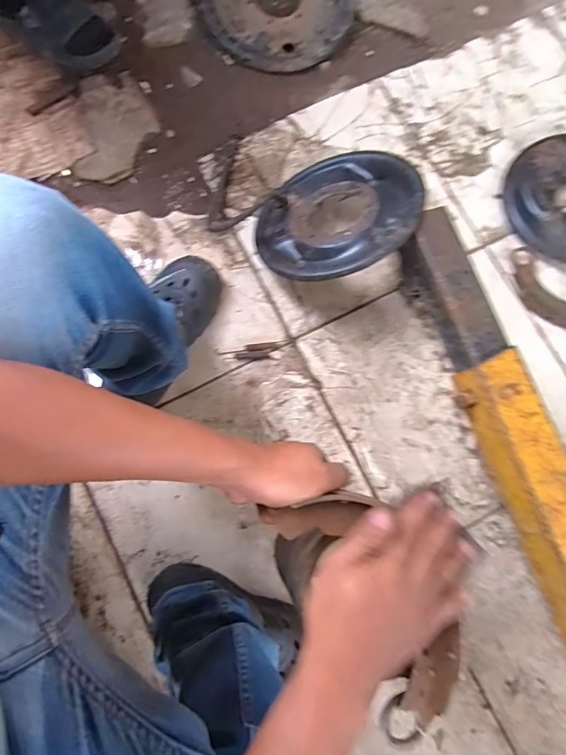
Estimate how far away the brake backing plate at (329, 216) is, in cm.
70.4
